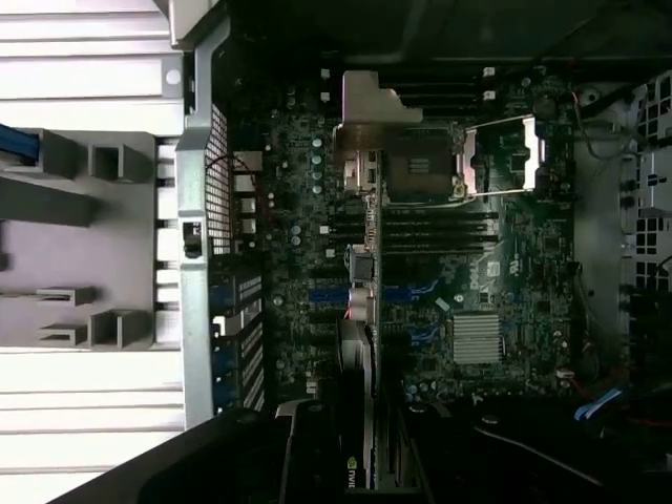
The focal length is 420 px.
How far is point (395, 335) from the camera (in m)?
0.381
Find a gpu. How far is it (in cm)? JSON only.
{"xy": [357, 362], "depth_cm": 14.3}
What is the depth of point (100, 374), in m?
0.402
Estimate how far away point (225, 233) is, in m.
0.323
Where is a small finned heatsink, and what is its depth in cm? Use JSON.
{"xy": [478, 338], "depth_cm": 37.5}
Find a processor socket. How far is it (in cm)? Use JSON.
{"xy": [420, 169], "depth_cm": 37.5}
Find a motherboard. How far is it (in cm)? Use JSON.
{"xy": [525, 273], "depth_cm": 37.8}
